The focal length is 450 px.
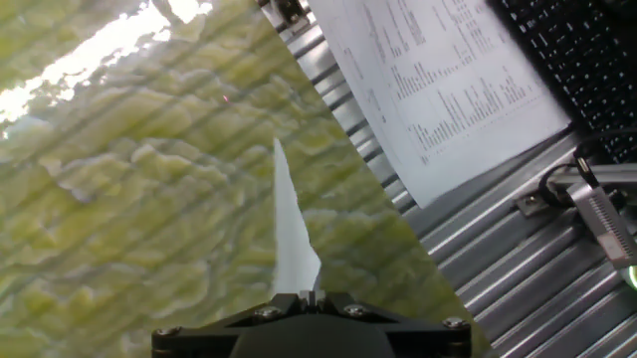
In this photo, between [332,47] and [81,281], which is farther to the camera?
[81,281]

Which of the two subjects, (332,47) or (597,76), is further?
(597,76)

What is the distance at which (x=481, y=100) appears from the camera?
1.890 ft

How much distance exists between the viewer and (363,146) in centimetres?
56.9

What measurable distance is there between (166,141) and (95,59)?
0.445 feet

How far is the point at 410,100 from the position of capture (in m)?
0.568

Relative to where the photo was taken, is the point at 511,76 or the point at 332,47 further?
the point at 511,76

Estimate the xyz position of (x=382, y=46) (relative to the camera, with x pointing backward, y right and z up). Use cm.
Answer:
(-55.1, 7.5, 15.8)

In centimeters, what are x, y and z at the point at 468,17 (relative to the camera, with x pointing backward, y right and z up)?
(-57.9, 18.8, 20.2)

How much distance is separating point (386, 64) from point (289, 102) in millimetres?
130

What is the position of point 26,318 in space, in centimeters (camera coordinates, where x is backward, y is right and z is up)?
(-54.8, -35.9, -17.5)

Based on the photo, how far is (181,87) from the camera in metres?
0.564

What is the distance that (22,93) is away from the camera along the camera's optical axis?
557mm

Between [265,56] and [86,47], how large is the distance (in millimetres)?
222

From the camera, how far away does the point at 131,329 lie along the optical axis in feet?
1.810

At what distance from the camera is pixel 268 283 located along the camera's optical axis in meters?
0.558

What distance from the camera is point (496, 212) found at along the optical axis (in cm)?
57.4

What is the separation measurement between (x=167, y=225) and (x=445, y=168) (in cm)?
35.5

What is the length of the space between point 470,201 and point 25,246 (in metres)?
0.553

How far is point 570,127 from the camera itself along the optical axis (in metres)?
0.580

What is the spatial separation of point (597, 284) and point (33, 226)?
0.708m
